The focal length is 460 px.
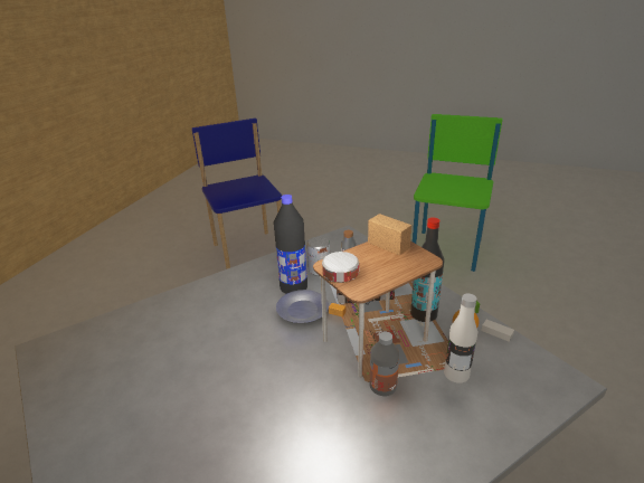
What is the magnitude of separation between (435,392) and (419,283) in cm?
29.0

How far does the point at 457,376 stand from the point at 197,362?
64.8 centimetres

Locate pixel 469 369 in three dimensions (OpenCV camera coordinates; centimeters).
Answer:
(34.5, 30.1, 108.3)

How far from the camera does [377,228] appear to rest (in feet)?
3.762

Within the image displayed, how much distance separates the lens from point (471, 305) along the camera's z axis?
0.998 meters

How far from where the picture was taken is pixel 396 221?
44.97 inches

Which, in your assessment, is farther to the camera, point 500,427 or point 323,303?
point 323,303

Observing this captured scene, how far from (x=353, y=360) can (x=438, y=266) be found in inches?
12.69

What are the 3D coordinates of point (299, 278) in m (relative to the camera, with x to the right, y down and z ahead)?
(-0.069, 0.114, 1.394)

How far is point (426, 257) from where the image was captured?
1121 millimetres

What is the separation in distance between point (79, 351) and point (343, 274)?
0.765 meters

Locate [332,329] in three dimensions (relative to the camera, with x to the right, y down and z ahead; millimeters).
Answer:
(30, 244, 1276)

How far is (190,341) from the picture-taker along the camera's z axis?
1250mm

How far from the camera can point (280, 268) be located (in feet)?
4.556

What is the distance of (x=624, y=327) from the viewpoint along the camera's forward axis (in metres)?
2.426

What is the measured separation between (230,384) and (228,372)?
39 millimetres

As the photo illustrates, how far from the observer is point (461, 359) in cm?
105.9

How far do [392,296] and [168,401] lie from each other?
682 mm

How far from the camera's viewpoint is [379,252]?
115.0 cm
